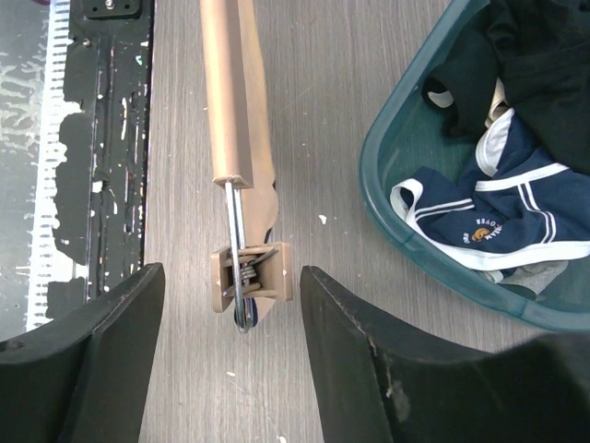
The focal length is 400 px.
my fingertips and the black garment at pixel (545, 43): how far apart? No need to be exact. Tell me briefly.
Looks like 342 millimetres.
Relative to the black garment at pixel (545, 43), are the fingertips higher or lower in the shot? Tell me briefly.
The fingertips are lower in the shot.
